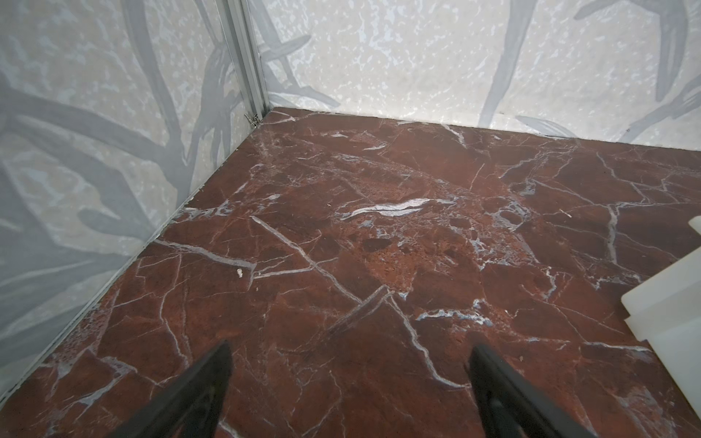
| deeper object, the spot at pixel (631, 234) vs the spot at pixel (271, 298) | the spot at pixel (631, 234) |
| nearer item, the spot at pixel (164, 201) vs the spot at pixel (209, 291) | the spot at pixel (209, 291) |
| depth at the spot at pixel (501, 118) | 39 centimeters |
